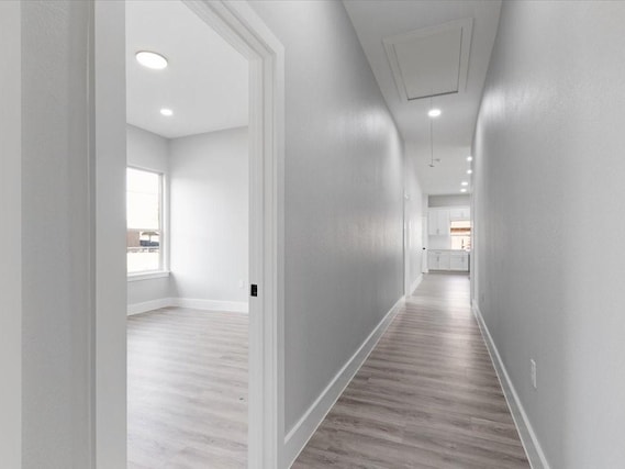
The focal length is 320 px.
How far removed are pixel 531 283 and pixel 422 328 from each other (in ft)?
8.69

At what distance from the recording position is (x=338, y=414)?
83.4 inches

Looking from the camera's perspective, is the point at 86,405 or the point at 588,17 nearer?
the point at 86,405

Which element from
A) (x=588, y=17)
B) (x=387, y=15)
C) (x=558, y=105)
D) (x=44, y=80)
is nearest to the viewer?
(x=44, y=80)

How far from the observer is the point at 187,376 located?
279cm

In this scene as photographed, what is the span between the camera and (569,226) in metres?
1.16

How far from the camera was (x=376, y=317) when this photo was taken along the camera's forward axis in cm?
367

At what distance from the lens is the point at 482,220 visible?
13.0 ft

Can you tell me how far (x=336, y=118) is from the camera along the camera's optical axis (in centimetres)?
238

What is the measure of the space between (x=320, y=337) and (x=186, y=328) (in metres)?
2.86

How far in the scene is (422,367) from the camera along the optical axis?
9.49 feet

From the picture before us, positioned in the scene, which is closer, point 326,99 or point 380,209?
point 326,99

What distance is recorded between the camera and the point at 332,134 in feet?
7.47

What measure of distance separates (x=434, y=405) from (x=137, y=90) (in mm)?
4473

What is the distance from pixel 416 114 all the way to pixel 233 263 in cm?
367

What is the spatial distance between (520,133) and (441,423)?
6.04 ft

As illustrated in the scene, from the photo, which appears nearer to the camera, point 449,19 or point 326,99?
point 326,99

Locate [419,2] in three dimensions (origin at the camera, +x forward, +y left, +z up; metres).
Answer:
(2.49, -0.82, 1.79)

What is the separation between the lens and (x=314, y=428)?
1942 mm

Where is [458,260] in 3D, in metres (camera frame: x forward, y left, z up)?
(12.01, -5.46, -0.98)

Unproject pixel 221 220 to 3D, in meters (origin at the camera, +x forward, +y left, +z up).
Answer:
(5.43, 1.51, 0.24)

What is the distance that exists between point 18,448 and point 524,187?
2224mm

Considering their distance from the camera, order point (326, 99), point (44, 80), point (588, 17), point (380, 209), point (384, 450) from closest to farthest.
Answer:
point (44, 80) < point (588, 17) < point (384, 450) < point (326, 99) < point (380, 209)
